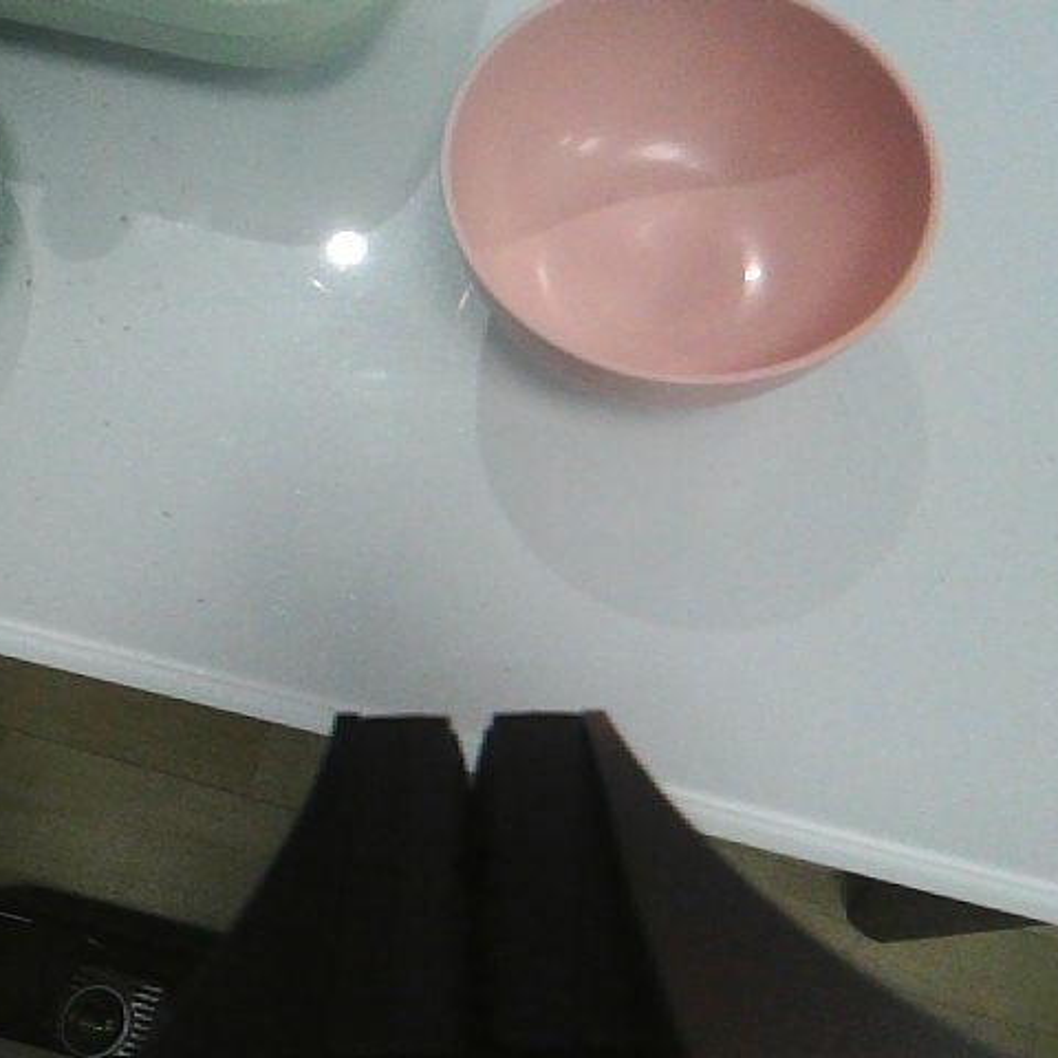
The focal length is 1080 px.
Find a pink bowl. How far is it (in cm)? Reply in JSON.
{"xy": [691, 186], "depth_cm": 34.8}
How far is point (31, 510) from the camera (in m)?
0.32
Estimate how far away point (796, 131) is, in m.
0.34
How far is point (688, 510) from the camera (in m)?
0.33
